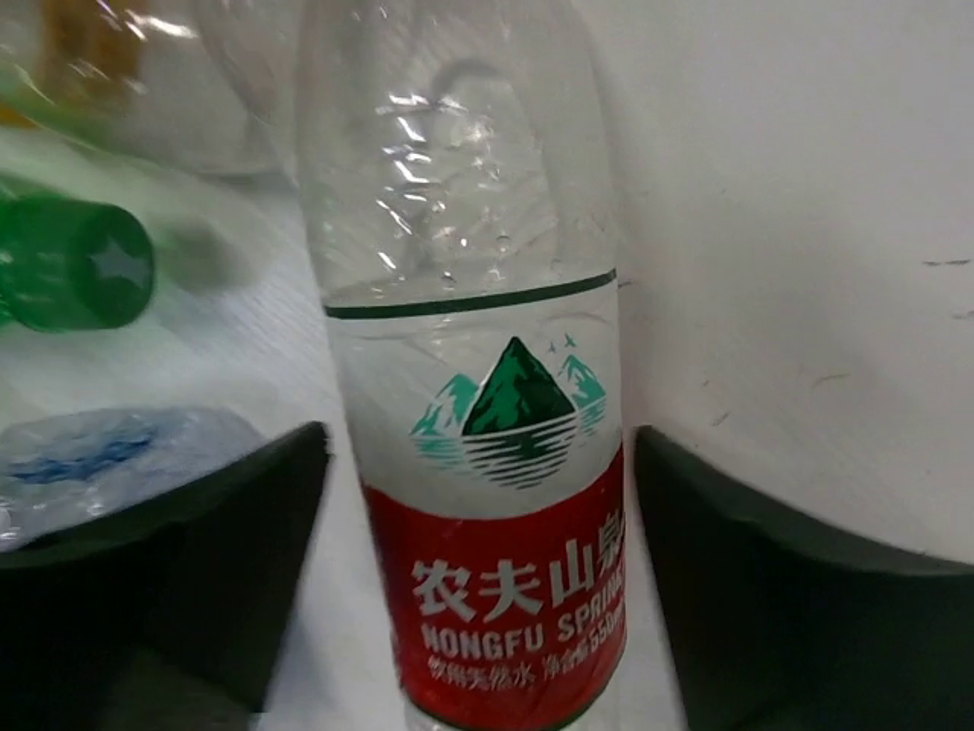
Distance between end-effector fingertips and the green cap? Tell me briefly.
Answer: Roughly 3.9 inches.
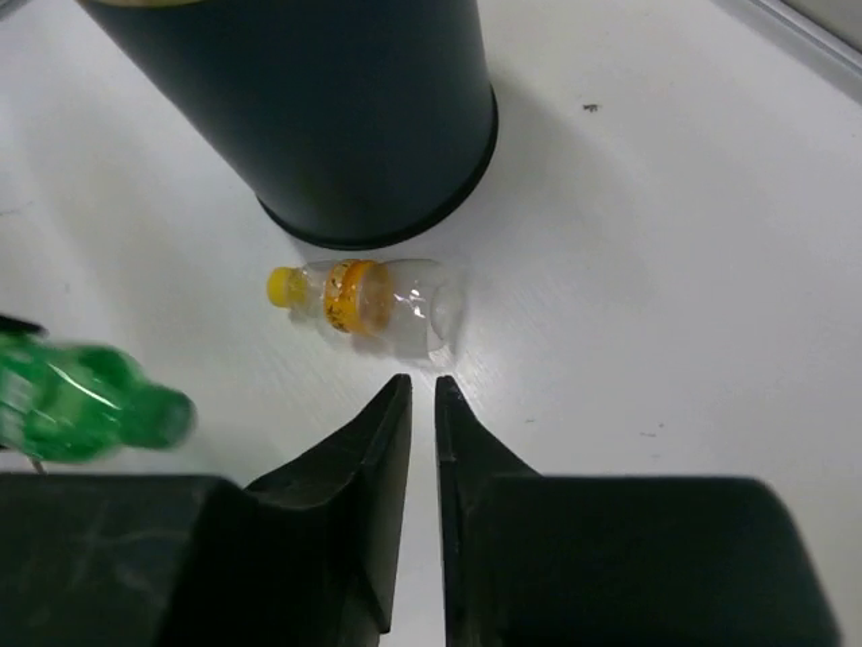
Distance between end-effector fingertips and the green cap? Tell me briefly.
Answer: Roughly 7.1 inches.
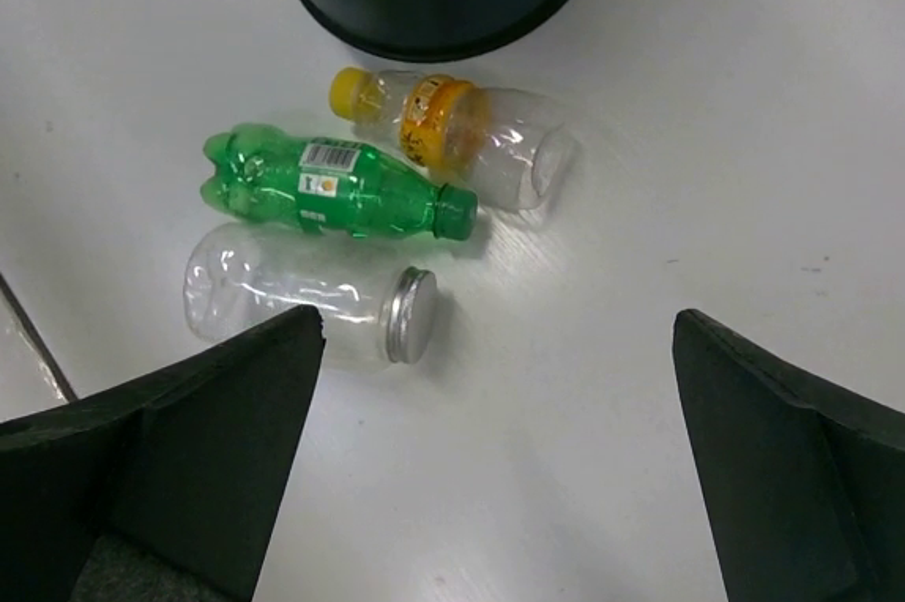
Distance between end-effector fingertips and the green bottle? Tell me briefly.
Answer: Roughly 8.7 inches.
